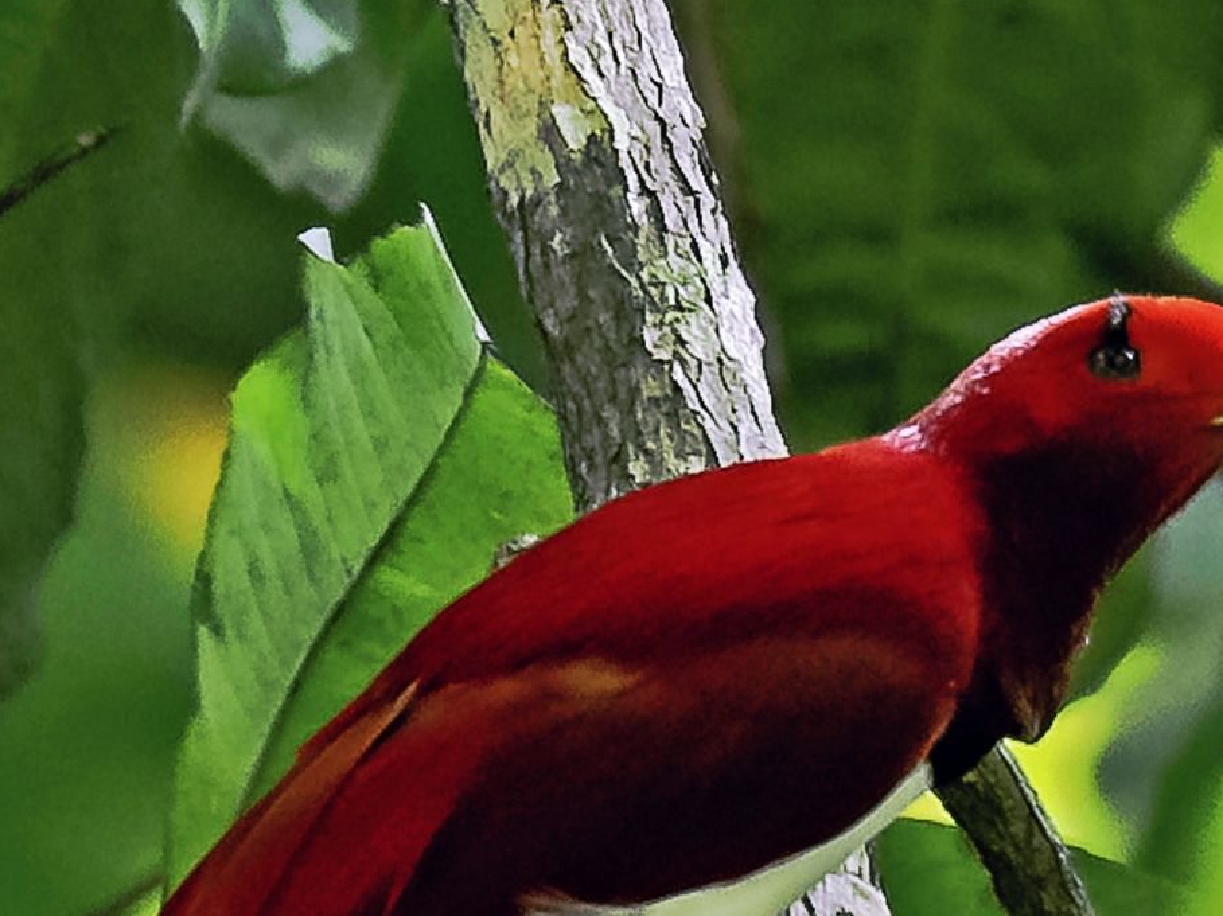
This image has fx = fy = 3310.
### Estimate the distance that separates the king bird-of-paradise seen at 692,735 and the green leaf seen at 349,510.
69 millimeters

